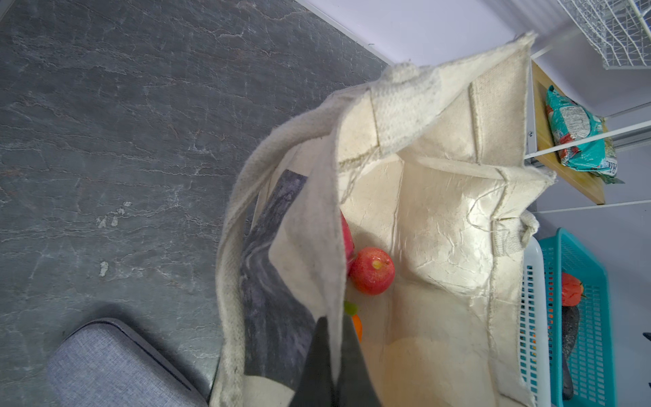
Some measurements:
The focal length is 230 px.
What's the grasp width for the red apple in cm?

5.9cm

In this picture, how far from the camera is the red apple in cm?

30.4cm

